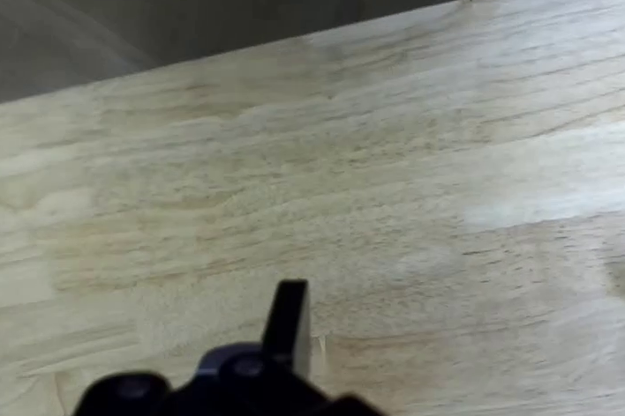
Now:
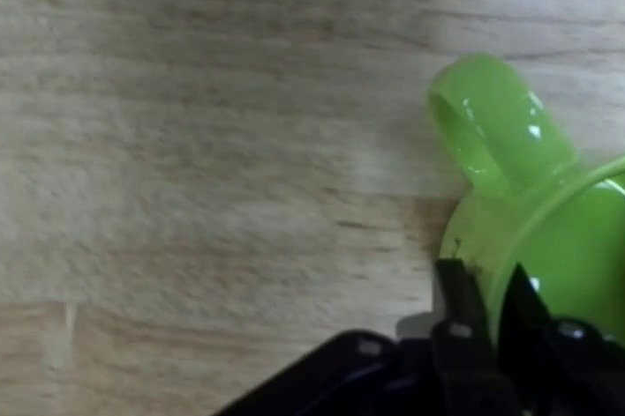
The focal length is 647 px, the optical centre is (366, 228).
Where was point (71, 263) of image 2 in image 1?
[318, 315]
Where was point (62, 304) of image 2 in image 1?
[317, 338]
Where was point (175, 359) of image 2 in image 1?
[389, 357]
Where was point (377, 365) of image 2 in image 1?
on the gripper
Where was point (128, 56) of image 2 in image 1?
[322, 192]
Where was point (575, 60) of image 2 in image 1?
[578, 124]
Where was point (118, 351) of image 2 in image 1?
[355, 359]
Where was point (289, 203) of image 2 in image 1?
[432, 250]
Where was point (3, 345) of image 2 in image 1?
hidden
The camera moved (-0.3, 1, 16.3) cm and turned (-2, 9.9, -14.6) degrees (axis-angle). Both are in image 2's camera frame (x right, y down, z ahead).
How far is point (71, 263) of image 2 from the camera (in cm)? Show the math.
In image 1: (318, 315)
Lens distortion: small
Corrected for the turn = (318, 315) rotated by (2, -9.9, 14.6) degrees = (186, 265)
Shift in x = 186 - 71 = 115 px
Pixels from centre = 186 - 366 = -180 px
Depth = (focal length * move right - pixels from centre * move ahead) / shift = (647 * (-0.3) - (-180) * 16.3) / 115 = (-194.1 - (-2934)) / 115 = 2739.9 / 115 = 23.8 cm
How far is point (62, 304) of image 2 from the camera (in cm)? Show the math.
In image 1: (317, 338)
Lens distortion: small
Corrected for the turn = (317, 338) rotated by (2, -9.9, 14.6) degrees = (179, 287)
Shift in x = 179 - 62 = 117 px
Pixels from centre = 179 - 366 = -187 px
Depth = (focal length * move right - pixels from centre * move ahead) / shift = (647 * (-0.3) - (-187) * 16.3) / 117 = (-194.1 - (-3048.1)) / 117 = 2854 / 117 = 24.4 cm
